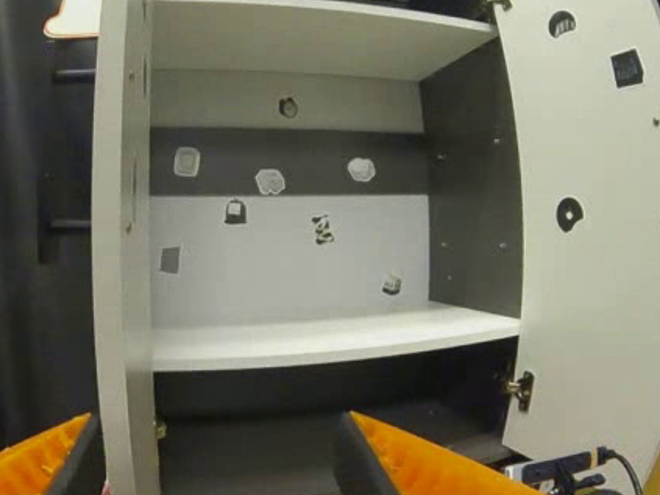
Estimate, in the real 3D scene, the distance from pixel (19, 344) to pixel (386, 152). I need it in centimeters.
79.6 centimeters
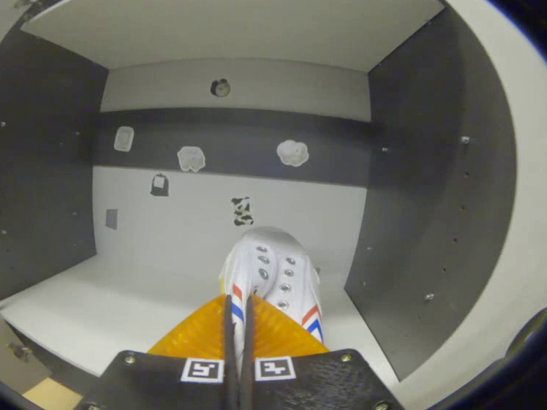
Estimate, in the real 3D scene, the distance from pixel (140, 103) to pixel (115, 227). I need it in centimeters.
27.2 centimeters
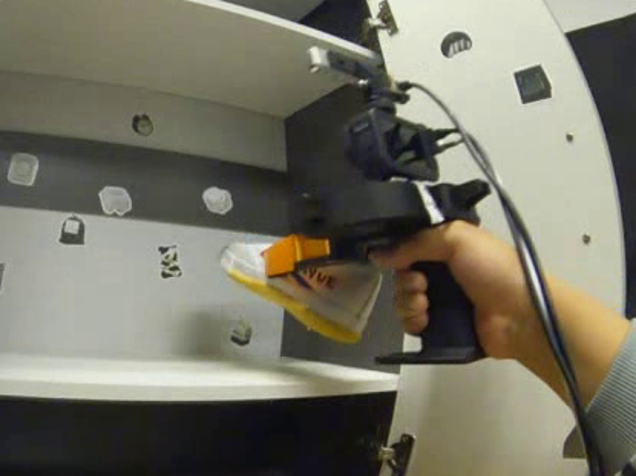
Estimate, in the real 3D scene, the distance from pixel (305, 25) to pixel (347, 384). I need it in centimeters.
61.2 centimeters
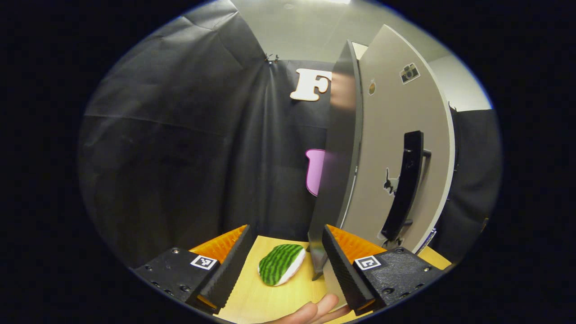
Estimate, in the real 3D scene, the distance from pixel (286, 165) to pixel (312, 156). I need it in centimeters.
15.2 centimeters
